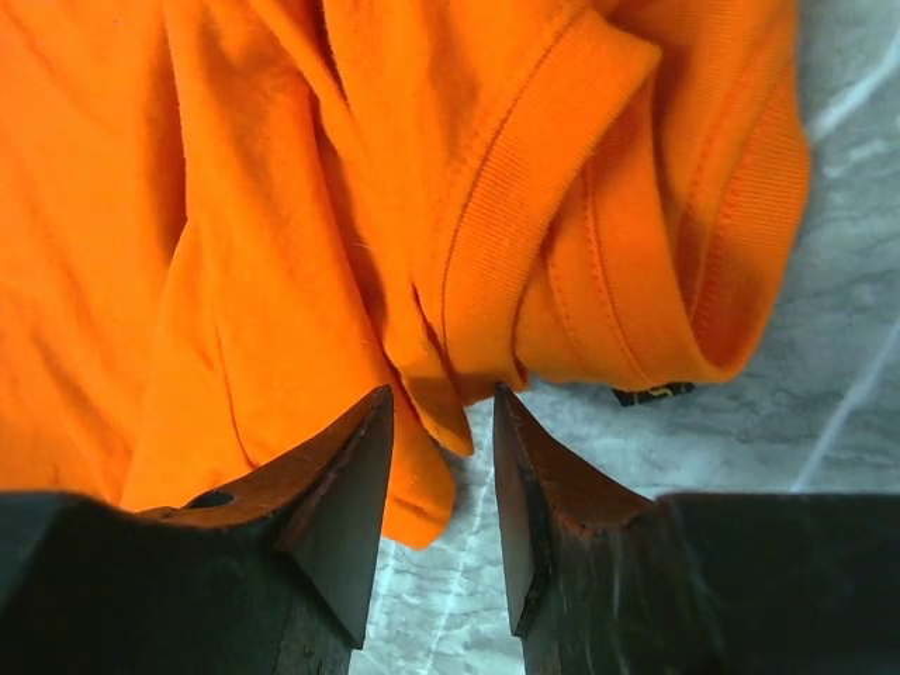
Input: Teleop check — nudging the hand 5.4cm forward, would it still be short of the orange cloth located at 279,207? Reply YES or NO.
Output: NO
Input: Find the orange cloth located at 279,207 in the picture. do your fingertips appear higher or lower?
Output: lower
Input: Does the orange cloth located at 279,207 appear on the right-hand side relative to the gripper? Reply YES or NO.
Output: NO
